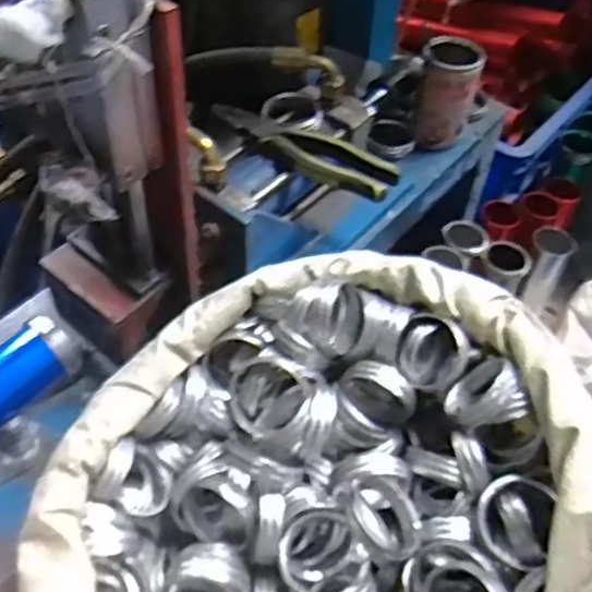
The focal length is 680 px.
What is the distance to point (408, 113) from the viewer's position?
0.839m

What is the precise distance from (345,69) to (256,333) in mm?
426

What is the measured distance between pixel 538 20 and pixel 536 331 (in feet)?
2.033

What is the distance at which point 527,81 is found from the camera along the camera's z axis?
103.1cm

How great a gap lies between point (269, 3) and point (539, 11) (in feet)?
1.375

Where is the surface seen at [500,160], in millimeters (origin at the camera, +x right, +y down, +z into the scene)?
(282, -188, 956)

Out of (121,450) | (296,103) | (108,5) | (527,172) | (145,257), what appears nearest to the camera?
(108,5)

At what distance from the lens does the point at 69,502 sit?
42.8 cm

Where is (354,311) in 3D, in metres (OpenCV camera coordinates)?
(0.045, 0.011, 0.527)

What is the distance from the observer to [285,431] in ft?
1.581

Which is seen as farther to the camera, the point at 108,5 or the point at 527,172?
the point at 527,172

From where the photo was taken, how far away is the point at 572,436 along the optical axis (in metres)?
0.442

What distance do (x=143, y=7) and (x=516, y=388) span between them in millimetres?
345

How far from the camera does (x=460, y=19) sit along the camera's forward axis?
98.3 centimetres

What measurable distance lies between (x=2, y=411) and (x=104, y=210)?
0.197m

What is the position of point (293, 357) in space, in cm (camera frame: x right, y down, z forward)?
(-0.2, 4.5, 50.6)

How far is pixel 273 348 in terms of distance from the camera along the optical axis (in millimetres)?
507

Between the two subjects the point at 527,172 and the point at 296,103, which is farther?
the point at 527,172

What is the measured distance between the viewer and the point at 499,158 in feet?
3.131

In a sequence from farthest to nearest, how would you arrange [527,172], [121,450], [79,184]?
[527,172], [121,450], [79,184]

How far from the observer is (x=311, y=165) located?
63.3cm

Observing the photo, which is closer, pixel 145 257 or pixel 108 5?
pixel 108 5

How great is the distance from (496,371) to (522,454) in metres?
0.059
